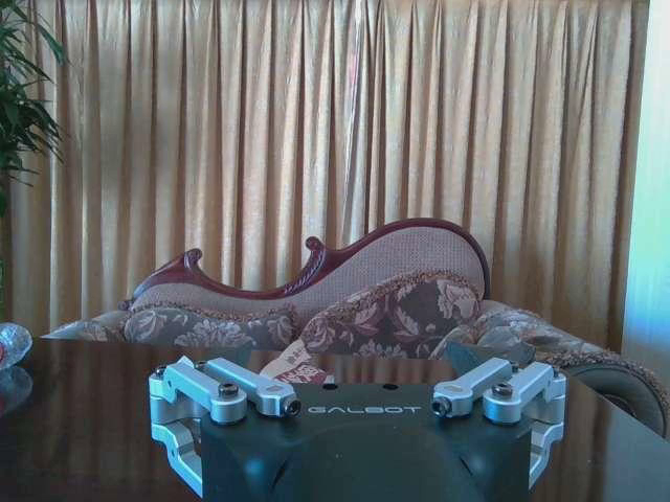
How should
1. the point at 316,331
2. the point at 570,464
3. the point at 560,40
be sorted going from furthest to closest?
the point at 560,40 → the point at 316,331 → the point at 570,464

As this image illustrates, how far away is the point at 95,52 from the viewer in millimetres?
2385

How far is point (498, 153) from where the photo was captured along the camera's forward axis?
2.376 m

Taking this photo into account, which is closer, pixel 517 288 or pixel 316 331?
pixel 316 331

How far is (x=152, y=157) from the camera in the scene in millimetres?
2429

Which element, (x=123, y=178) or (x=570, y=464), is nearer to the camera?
(x=570, y=464)

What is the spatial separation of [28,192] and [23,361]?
233.3cm

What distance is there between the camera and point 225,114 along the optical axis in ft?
7.847

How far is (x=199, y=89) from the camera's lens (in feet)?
7.857

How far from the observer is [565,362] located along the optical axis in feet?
3.303

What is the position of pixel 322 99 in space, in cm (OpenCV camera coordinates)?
(-4.2, -88.4, 235.6)

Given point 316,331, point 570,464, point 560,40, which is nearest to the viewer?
point 570,464

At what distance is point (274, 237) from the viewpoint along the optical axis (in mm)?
2443

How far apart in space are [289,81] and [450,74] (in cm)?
93.8

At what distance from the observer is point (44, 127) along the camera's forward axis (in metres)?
1.963

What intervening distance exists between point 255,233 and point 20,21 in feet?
5.037

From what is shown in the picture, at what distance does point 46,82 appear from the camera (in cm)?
238.3

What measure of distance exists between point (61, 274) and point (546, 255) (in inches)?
114.28

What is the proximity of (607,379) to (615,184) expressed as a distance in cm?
178.8

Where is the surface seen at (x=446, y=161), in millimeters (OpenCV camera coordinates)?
(684, -540, 2408)

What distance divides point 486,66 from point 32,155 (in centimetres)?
272.3

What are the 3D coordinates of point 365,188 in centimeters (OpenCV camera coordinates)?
(20.9, -37.8, 240.9)

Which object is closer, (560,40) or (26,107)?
(26,107)
